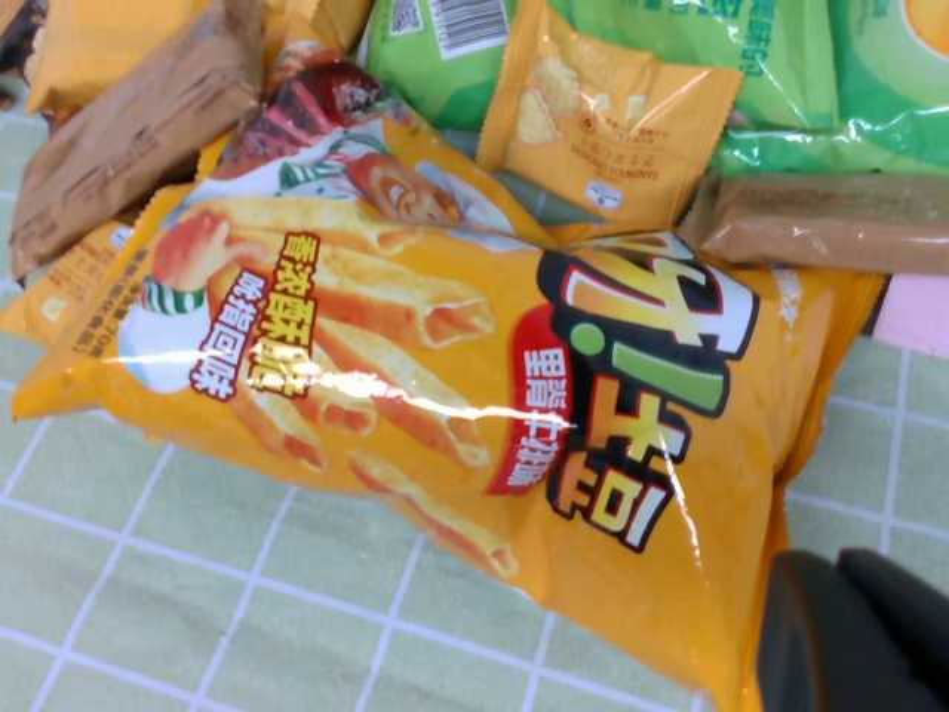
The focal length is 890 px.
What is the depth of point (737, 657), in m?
0.235
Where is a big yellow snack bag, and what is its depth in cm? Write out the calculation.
Position in the image: (430, 356)
Edges: (82, 313), (782, 491)
Size in pixels = sqrt((782 - 82)**2 + (491 - 313)**2) = 722 px
Actual size ~ 21.0 cm
Distance from the camera = focal length * actual size / size in pixels = 890 * 21.0 / 722 = 25.9 cm
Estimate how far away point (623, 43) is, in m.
0.330
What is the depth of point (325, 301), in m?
0.244
